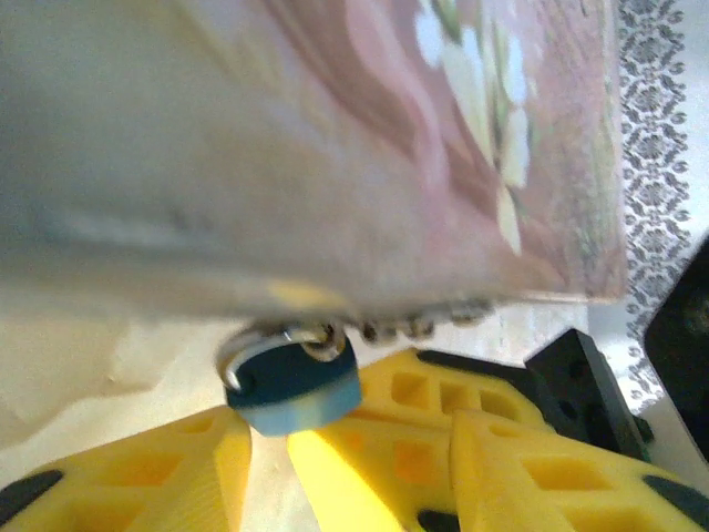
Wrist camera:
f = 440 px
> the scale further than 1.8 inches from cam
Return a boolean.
I can't find the scale in this picture.
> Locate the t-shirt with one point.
No t-shirt in view, so I can't say.
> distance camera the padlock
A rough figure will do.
approximately 3 inches
